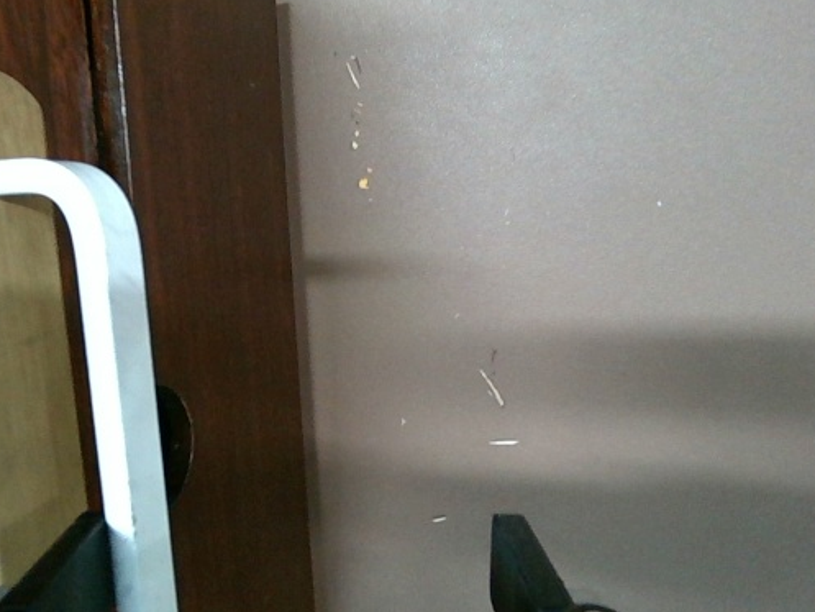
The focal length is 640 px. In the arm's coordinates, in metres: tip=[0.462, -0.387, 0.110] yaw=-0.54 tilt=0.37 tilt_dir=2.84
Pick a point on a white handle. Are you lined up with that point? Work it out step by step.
White handle: pixel (95, 207)
Going straight down, the gripper lands at: (421, 384)
Offset right in the image ≈ -0.028 m
Offset up in the image ≈ 0.084 m
Image right, in the arm's axes = (cos(yaw), sin(yaw)) = (cos(-0.54), sin(-0.54)) = (0.858, -0.514)
Image up, in the arm's axes = (-sin(yaw), cos(yaw)) = (0.514, 0.858)
Move = offset right × image right + offset up × image up = -0.028 × (0.858, -0.514) + 0.084 × (0.514, 0.858) = (0.019, 0.086) m
Target = tip + move = (0.462, -0.387) + (0.019, 0.086) = (0.481, -0.301) m
Length of the move = √(0.019² + 0.086²) = 0.088 m
Lined up (within 0.02 m)? 0.088 ≥ 0.02, so no
